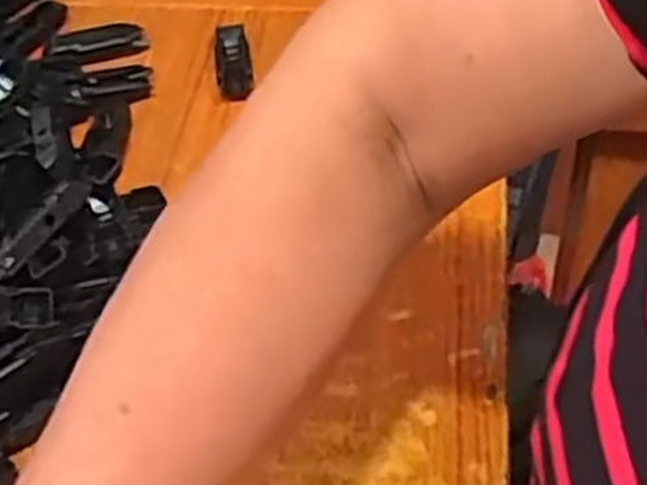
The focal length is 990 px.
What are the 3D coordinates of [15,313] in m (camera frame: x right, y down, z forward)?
(-0.145, 0.033, 0.460)

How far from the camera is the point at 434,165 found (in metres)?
0.30

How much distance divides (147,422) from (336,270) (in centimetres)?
7.0

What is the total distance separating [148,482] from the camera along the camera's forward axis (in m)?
0.28

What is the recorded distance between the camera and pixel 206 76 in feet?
1.96

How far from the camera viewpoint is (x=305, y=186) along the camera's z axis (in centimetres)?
29.2

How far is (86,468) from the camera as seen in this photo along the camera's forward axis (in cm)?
27.6

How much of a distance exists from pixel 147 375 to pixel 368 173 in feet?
0.29

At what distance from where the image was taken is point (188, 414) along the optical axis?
0.28 meters

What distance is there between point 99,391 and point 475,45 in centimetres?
14.2

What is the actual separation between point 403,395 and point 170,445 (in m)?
0.18

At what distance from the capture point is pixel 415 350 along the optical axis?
46.2 cm

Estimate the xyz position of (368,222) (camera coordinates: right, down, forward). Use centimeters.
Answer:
(1.3, -0.6, 30.1)

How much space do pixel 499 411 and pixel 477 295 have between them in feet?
0.21

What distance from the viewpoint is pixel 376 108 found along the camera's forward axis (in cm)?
29.5

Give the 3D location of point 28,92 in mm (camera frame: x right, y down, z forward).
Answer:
(-168, -86, 551)

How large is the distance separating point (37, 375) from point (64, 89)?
0.658 ft

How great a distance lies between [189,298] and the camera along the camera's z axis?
0.29m
